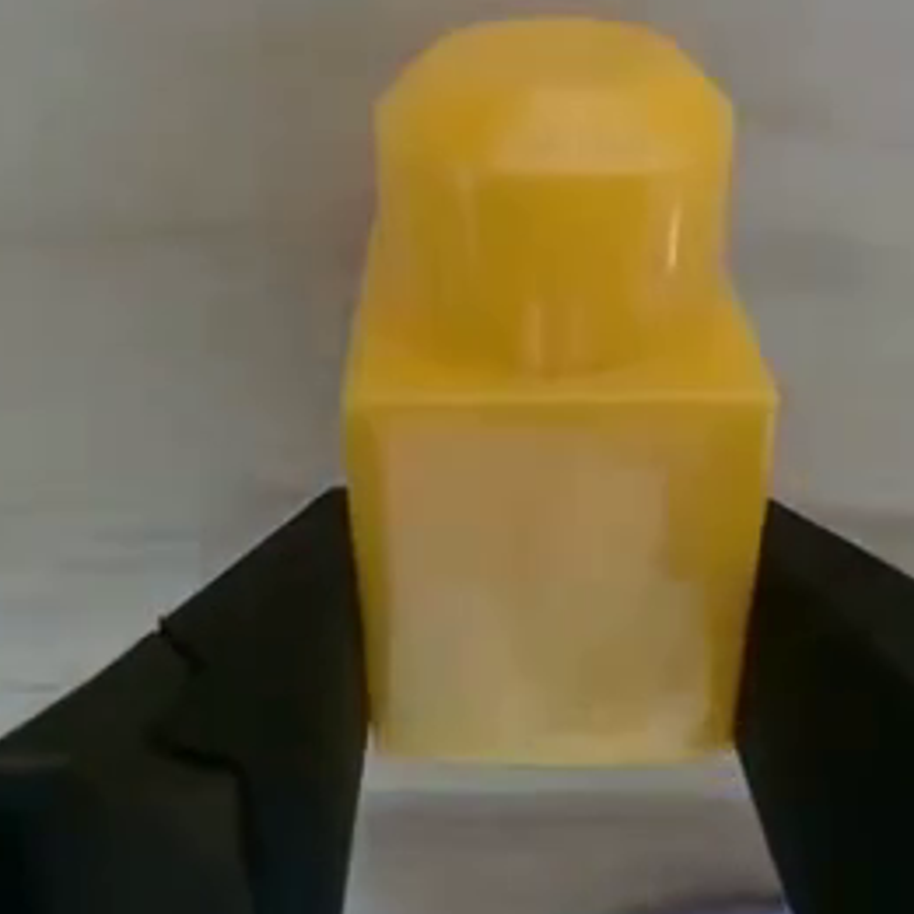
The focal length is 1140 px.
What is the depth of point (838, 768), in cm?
7.7
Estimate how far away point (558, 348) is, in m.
0.084
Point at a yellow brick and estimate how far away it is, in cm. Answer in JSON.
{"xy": [555, 474], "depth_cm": 8.4}
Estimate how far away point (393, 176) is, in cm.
8.7
